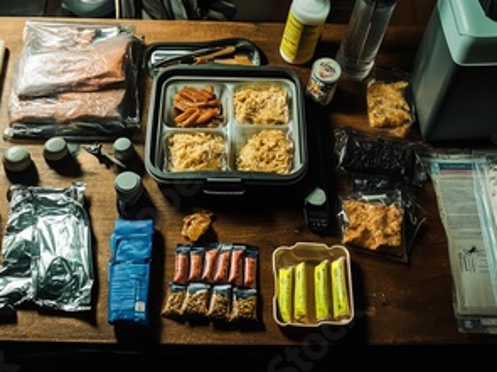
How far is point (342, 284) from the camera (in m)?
1.187
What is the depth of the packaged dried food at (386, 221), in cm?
126.0
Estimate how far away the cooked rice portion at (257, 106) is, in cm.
135.5
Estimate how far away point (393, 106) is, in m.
1.407
